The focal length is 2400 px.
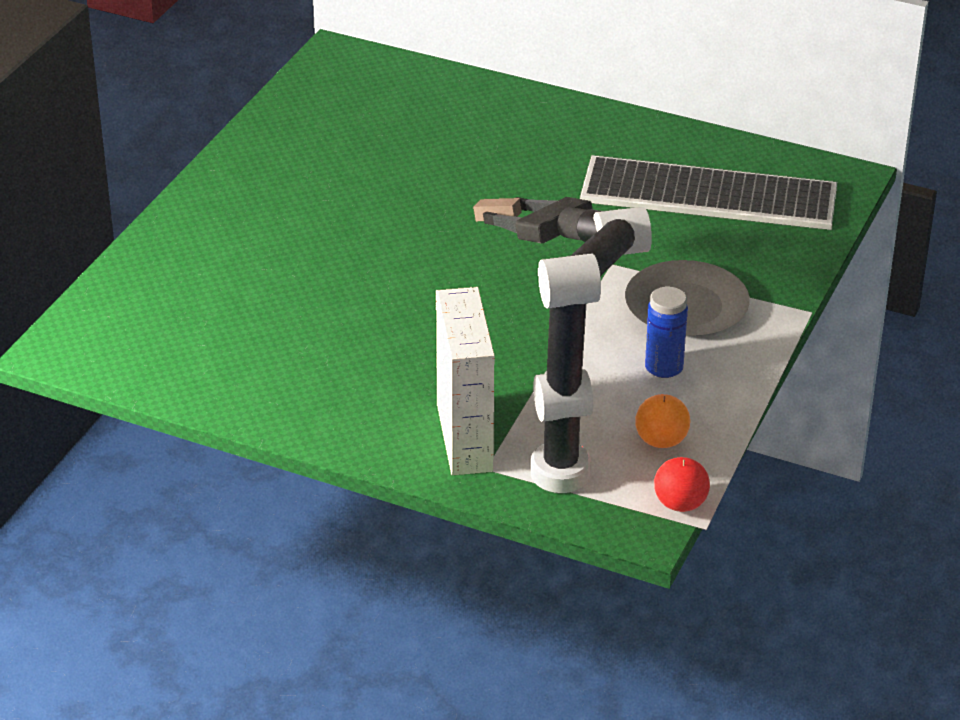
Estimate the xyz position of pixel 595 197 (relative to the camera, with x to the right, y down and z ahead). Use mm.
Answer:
(200, -281, 4146)

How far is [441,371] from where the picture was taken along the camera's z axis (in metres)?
3.618

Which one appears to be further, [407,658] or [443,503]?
[407,658]

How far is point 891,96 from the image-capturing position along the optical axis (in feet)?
13.666

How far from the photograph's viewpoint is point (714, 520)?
4.615 metres

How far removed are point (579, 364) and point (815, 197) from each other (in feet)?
2.876

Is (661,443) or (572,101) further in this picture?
(572,101)

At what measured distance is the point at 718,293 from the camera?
12.945ft

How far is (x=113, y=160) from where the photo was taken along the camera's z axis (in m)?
5.570

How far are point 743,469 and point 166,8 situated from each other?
219.2cm

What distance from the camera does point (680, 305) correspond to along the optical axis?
145.48 inches

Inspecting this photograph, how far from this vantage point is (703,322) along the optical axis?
3.887 m

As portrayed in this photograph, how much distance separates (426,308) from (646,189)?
0.494 m

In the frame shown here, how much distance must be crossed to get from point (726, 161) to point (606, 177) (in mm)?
231

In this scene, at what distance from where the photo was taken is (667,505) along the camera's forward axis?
351.2 cm

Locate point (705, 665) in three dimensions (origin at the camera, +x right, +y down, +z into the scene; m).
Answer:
(0.406, 0.550, 4.314)

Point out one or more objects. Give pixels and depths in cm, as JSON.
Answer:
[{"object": "plate", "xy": [703, 290], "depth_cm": 395.4}, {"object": "block", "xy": [498, 207], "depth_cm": 379.5}]

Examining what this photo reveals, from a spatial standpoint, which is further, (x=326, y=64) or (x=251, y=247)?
(x=326, y=64)
